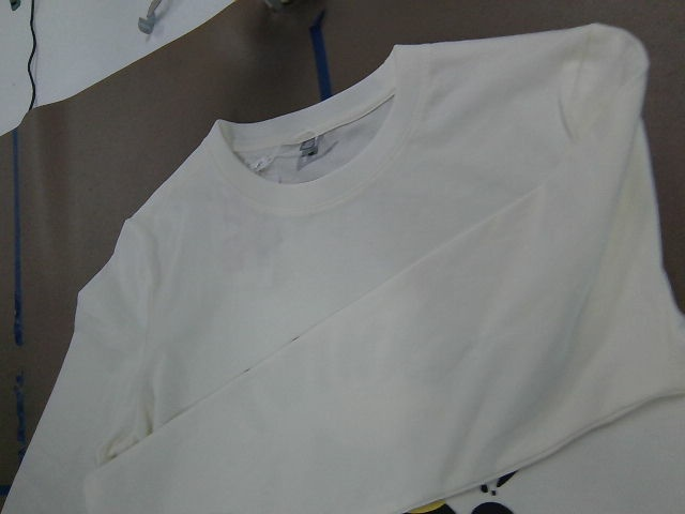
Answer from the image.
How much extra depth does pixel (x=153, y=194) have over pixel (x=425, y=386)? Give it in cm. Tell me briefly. Depth-wise, pixel (x=153, y=194) exceeds pixel (x=425, y=386) by 13.6 cm.
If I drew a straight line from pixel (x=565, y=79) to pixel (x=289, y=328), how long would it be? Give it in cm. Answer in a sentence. A straight line from pixel (x=565, y=79) to pixel (x=289, y=328) would be 26.4 cm long.
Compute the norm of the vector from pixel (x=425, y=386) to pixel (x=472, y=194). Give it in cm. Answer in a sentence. A string stretched from pixel (x=425, y=386) to pixel (x=472, y=194) would measure 13.6 cm.
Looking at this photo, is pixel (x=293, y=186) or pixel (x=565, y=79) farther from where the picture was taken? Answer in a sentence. In this photo, of pixel (x=293, y=186) and pixel (x=565, y=79), the more distant one is pixel (x=293, y=186).
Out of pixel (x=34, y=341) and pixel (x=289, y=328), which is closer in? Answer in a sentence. When pixel (x=34, y=341) and pixel (x=289, y=328) are compared by distance to the camera, the closer is pixel (x=289, y=328).
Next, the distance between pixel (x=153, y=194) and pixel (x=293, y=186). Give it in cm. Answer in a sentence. The direct distance between pixel (x=153, y=194) and pixel (x=293, y=186) works out to 15.6 cm.
